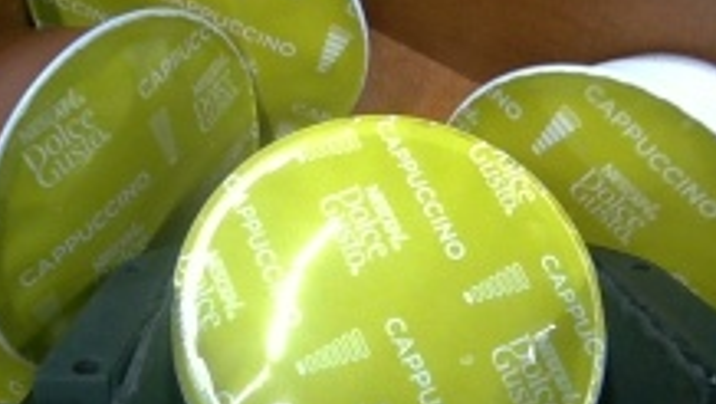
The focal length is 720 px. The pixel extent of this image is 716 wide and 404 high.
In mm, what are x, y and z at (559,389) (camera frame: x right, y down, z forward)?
(21, 20, 76)

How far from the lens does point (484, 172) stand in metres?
0.08

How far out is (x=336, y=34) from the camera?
4.20 inches

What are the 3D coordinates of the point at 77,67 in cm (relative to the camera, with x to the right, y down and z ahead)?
(-3.2, -1.5, 8.1)

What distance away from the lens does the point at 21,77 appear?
8.4 centimetres

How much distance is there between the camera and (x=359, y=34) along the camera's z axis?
0.11 meters

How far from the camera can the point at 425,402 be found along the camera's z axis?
2.85 inches

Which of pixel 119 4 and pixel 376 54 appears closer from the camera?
pixel 119 4

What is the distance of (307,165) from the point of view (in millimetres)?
81

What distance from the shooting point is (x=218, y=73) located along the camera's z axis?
105 millimetres

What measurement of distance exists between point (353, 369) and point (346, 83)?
0.180ft

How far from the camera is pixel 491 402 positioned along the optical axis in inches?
2.89

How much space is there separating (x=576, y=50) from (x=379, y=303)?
69mm

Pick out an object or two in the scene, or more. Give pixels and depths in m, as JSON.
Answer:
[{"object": "cappuccino capsule", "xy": [389, 330], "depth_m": 0.074}]

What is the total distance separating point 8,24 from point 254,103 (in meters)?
0.04

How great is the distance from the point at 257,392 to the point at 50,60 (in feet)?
0.15

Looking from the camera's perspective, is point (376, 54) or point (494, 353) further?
point (376, 54)

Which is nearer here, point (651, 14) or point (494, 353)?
point (494, 353)
